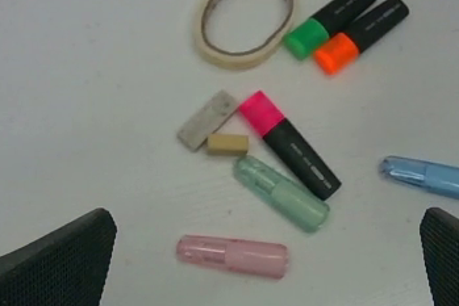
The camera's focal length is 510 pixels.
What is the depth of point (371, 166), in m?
0.44
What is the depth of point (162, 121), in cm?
41.9
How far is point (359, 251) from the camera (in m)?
0.42
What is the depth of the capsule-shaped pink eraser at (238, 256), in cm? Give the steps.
Real span ~ 8.5 cm
Edge pixels: (177, 250), (288, 262)
Span in pixels = sqrt((288 - 177)**2 + (262 - 250)**2) = 112 px
Depth = focal length * real span / span in pixels = 510 * 8.5 / 112 = 38.7 cm
